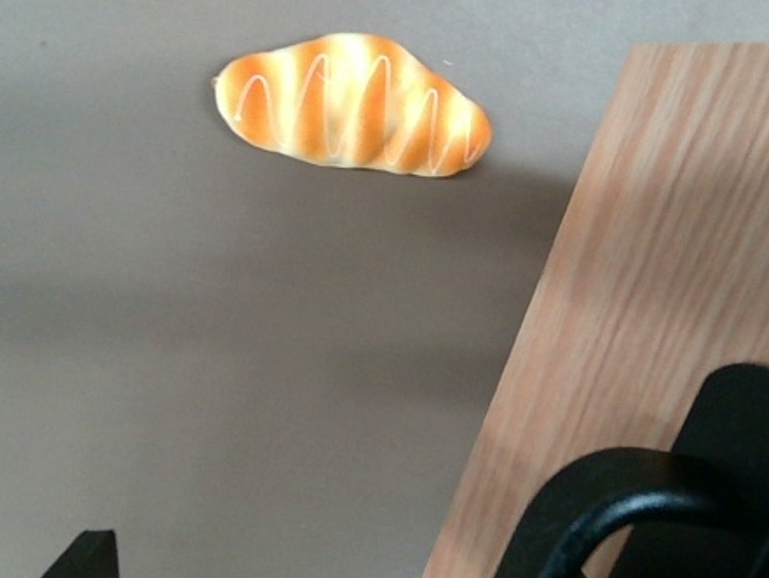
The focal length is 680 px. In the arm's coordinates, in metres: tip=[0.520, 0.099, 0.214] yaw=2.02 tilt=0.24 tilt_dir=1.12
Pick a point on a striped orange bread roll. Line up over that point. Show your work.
Striped orange bread roll: at (335, 100)
Where the gripper would land: (278, 253)
Offset right in the image ~ 0.029 m
Offset up in the image ~ 0.080 m
Image right, in the arm's axes = (cos(yaw), sin(yaw)) = (cos(2.02), sin(2.02)) = (-0.434, 0.901)
Image up, in the arm's axes = (-sin(yaw), cos(yaw)) = (-0.901, -0.434)
Move = offset right * image right + offset up * image up = 0.029 * (-0.434, 0.901) + 0.080 * (-0.901, -0.434) = (-0.085, -0.009) m
Goal = tip + move = (0.520, 0.099) + (-0.085, -0.009) = (0.435, 0.090) m
Length of the move = sqrt((-0.085)**2 + (-0.009)**2) = 0.085 m
Lined up before moving (within 0.02 m)? 0.085 >= 0.02, so no
